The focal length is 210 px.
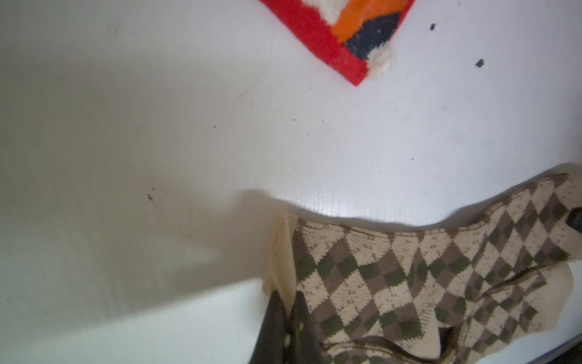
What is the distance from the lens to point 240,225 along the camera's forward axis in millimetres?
100

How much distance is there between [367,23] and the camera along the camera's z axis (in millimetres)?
88

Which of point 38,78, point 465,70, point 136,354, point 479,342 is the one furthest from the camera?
point 479,342

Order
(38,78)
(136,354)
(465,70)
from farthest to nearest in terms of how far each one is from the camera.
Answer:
1. (465,70)
2. (136,354)
3. (38,78)

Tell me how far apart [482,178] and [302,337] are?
6.18 inches

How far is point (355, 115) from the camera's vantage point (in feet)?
0.345

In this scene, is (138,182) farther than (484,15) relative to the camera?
No

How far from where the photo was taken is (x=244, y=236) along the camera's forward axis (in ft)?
0.335

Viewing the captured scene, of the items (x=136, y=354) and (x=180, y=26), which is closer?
(x=180, y=26)

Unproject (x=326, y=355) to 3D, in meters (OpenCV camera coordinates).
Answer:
(0.022, 0.099, 0.130)

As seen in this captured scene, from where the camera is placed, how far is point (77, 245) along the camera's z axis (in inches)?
3.18

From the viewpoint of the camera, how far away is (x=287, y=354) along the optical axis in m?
0.070

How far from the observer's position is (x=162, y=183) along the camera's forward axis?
0.085 meters

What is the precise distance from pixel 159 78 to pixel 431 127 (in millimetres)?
136

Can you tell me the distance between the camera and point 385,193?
4.83 inches

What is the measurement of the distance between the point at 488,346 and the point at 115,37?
0.328 m

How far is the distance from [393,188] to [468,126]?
0.200 feet

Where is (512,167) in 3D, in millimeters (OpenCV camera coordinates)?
(158, -10, 154)

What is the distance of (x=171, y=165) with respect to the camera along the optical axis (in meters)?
0.085

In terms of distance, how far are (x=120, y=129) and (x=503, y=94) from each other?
206mm

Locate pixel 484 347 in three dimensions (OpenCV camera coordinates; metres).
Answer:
(0.174, 0.140, 0.194)

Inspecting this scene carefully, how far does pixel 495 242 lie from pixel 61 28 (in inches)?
10.28

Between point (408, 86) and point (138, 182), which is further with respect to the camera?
point (408, 86)
